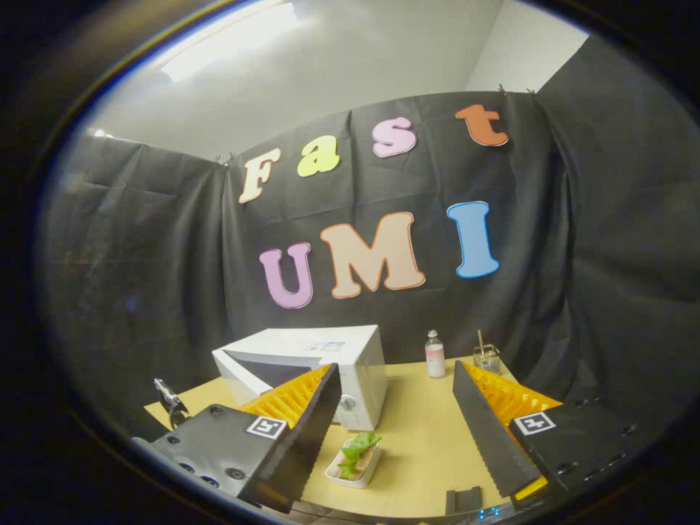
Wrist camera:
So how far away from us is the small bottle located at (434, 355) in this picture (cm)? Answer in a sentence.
It's 68 centimeters away.
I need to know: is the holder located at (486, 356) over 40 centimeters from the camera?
Yes.
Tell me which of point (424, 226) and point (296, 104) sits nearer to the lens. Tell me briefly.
Looks like point (424, 226).
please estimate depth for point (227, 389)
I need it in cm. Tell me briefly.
Estimated at 73 centimeters.
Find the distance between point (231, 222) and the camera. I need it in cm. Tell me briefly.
Estimated at 118 centimeters.
